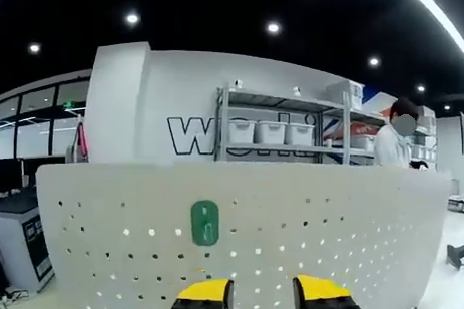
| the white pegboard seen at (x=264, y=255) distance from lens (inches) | 8.4 |
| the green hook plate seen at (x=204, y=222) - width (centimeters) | 2.6 |
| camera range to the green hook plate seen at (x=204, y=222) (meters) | 0.189 |
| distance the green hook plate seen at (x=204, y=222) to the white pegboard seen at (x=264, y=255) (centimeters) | 7.2 |
